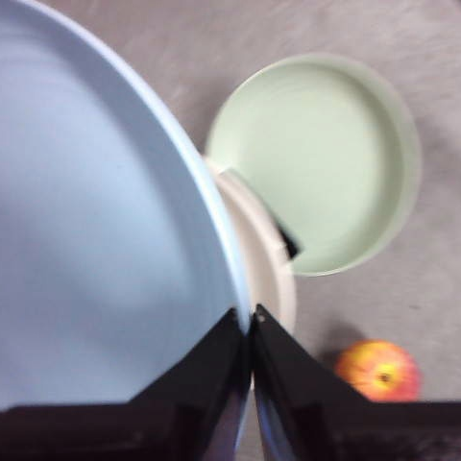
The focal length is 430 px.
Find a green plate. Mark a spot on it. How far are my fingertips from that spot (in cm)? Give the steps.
Where the fingertips would meet: at (247, 319), depth ≈ 13.3 cm
Green plate: at (315, 132), depth ≈ 42.0 cm
Forward = object depth - fingertip depth = 42.0 - 13.3 = 28.7 cm
Right of the fingertips ≈ 6.6 cm
Down from the fingertips ≈ -12.2 cm
Distance = √(forward² + right² + down²) = √(28.7² + 6.6² + (-12.2)²) = 31.9 cm
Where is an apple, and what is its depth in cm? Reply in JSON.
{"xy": [377, 367], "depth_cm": 40.1}
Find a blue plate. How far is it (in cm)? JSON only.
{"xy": [87, 258], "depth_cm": 16.3}
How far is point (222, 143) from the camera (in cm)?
44.4
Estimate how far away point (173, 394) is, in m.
0.082
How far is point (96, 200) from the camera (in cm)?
15.5
